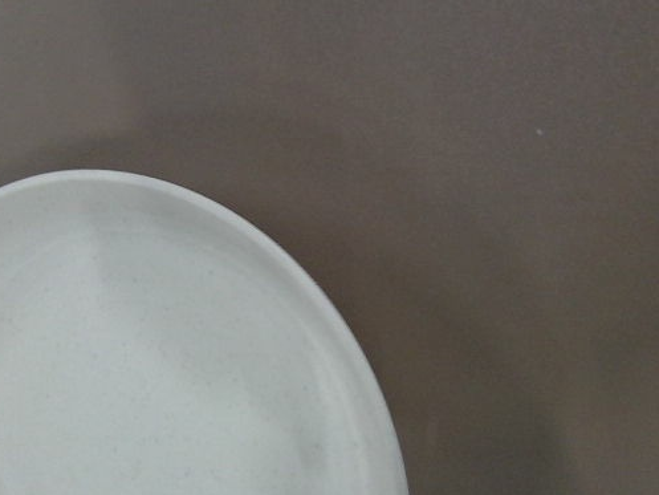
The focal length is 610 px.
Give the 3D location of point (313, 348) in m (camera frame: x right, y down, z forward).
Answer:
(-0.005, 0.031, 0.187)

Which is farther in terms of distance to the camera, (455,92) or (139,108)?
(139,108)

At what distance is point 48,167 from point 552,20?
0.164 metres

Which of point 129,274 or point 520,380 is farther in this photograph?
point 129,274

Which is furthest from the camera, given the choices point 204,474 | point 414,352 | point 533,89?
point 204,474

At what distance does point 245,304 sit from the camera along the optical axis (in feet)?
0.630

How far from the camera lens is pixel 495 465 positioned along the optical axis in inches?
7.22

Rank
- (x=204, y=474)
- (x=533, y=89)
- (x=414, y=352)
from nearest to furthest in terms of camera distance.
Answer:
1. (x=533, y=89)
2. (x=414, y=352)
3. (x=204, y=474)

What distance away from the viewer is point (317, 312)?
0.602ft

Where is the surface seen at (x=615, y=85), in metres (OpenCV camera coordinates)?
(0.074, -0.042, 0.158)

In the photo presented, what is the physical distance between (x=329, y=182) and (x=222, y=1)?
0.062 m

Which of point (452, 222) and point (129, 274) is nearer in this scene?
point (452, 222)

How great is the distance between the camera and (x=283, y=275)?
0.604 feet

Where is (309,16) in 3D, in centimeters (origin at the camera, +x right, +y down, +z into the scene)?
(-0.6, -6.6, 17.5)

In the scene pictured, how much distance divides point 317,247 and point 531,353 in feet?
0.226

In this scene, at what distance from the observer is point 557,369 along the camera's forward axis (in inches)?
6.84

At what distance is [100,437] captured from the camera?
216mm

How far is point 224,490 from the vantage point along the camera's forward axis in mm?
204

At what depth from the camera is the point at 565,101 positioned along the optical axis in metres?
0.161

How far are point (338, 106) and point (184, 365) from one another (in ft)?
0.321

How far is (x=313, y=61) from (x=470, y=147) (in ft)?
0.168

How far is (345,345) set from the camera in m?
0.183

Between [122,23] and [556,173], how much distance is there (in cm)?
13.8
